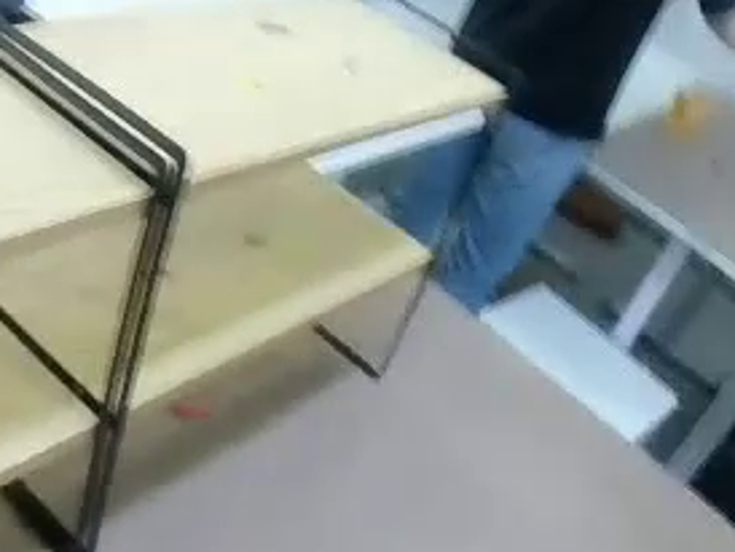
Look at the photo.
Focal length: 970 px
Which object, point (x=516, y=422) or point (x=266, y=547), has more distance to the camera?
Point (x=516, y=422).

How far is point (x=248, y=261) from point (x=693, y=341)?
285.9 centimeters.

Report the depth value at point (x=352, y=135).
65.2 centimeters.

In the actual world, point (x=395, y=242) is how far from point (x=516, y=422)?
25.9 centimeters.

Work out how far point (x=248, y=261) is from the camera's viewpoint.
79.9 centimeters.

Could you check which is nearer to the camera, point (x=693, y=341) or point (x=395, y=148)?
Point (x=395, y=148).

What's the camera's distance to point (x=395, y=242)?
90.6 centimeters.

